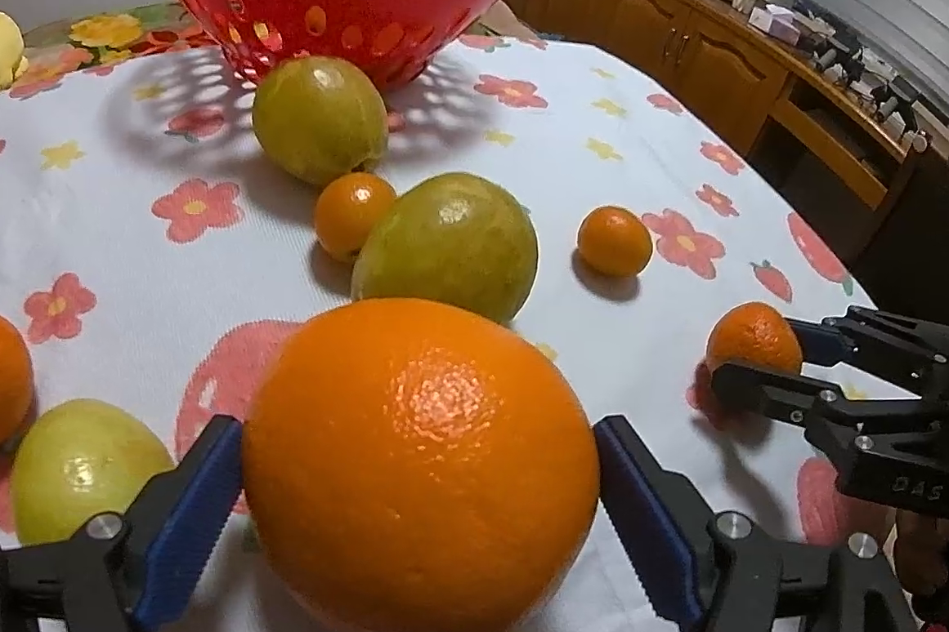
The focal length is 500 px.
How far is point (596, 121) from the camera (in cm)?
33.5
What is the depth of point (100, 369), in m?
0.150
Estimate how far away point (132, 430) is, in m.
0.106
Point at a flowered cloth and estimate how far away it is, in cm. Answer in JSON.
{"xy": [109, 206], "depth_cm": 20.4}
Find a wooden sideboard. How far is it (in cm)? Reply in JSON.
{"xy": [749, 85], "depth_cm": 109.5}
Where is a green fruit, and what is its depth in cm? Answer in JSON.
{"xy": [458, 243], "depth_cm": 14.6}
